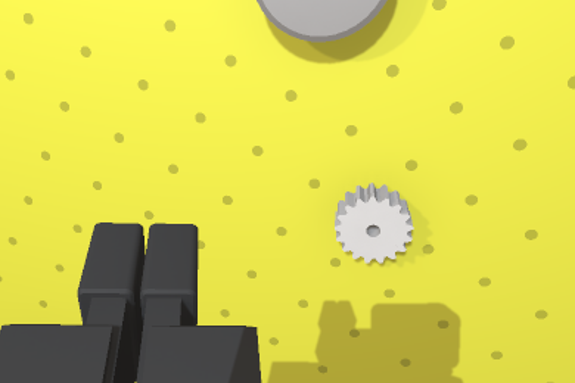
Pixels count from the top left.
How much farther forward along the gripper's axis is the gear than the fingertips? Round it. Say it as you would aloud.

Eight inches.

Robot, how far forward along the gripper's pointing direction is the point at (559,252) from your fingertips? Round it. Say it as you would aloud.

Eight inches.

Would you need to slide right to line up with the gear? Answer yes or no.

Yes.

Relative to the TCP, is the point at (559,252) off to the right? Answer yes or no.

Yes.

